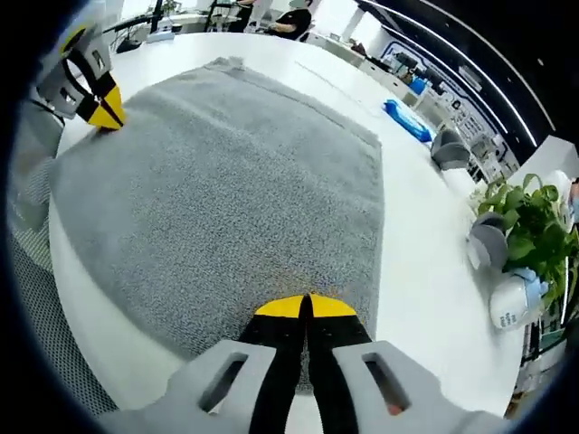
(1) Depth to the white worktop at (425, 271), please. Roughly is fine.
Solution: I'd estimate 18 cm.
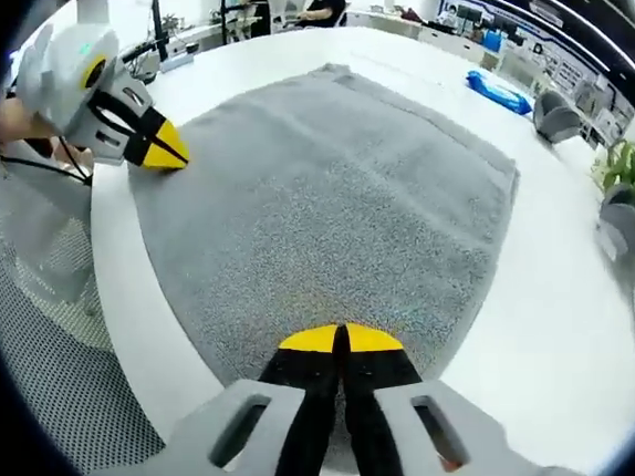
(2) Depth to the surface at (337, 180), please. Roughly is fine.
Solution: I'd estimate 18 cm.
